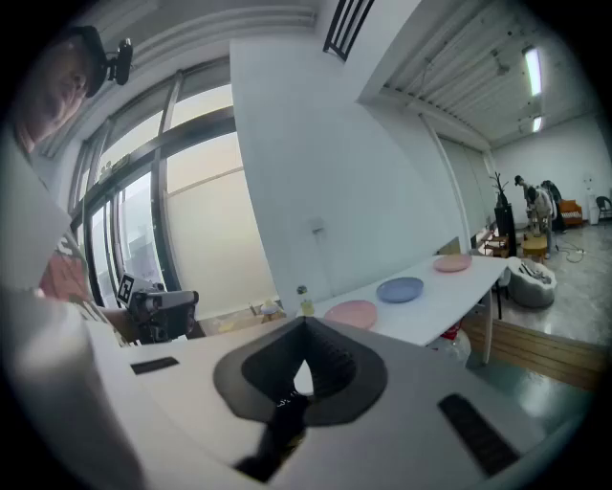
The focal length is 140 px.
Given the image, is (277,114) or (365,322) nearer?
(365,322)

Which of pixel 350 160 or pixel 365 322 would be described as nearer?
pixel 365 322

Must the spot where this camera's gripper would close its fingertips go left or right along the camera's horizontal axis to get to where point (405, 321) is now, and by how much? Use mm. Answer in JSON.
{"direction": "right", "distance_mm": 384}

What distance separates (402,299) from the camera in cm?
59.0

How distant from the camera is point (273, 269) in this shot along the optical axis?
2.866 feet

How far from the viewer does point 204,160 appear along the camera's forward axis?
45.36 inches

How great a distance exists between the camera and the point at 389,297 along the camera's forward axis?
0.663 meters

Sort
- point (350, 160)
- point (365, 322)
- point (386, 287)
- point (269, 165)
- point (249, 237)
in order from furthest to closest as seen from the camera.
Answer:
point (249, 237), point (350, 160), point (269, 165), point (386, 287), point (365, 322)

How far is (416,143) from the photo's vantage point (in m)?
1.189

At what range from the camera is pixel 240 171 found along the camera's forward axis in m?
1.203

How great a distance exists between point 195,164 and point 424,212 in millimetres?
2315

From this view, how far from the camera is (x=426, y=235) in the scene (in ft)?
3.739

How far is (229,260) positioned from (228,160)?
97.5cm

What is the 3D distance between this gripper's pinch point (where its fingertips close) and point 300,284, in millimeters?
839

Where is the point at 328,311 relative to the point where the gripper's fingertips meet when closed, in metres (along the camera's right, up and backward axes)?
(0.112, -0.285, -0.584)

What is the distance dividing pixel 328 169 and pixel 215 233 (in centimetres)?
107.2

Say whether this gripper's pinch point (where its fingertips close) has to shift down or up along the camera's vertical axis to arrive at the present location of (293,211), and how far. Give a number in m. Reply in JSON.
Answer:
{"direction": "up", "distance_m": 0.268}

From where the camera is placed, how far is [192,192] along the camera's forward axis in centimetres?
112.2

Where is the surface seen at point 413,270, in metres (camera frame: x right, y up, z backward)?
(0.744, -0.178, -0.874)

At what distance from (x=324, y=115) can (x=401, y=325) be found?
5.012 feet

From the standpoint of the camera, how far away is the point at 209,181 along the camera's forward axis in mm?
1153

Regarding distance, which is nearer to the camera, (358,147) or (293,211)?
(293,211)

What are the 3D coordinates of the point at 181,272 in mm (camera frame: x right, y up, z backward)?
(-1177, -254, -1078)

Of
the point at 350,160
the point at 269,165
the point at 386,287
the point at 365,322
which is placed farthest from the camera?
the point at 350,160

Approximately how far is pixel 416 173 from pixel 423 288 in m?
1.206

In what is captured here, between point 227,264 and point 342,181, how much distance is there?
1.160 metres

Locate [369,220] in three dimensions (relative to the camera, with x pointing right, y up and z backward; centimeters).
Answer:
(46.2, 18.3, -102.1)
